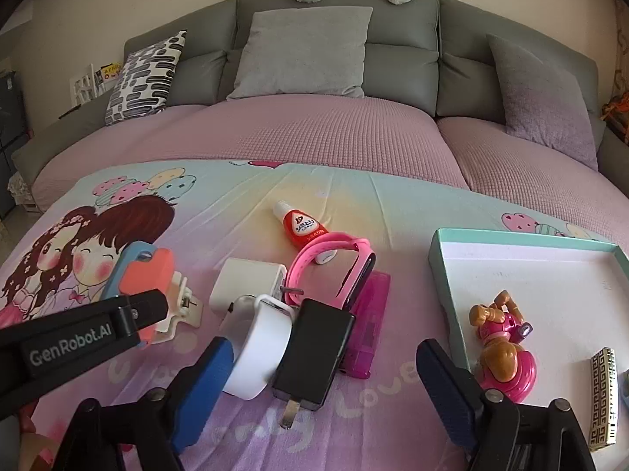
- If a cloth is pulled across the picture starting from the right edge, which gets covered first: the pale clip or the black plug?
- The black plug
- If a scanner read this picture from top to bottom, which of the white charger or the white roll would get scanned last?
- The white roll
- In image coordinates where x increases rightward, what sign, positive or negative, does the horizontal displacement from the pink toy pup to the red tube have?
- Negative
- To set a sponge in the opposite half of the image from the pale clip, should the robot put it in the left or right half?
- Right
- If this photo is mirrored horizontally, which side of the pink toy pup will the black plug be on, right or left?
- Right
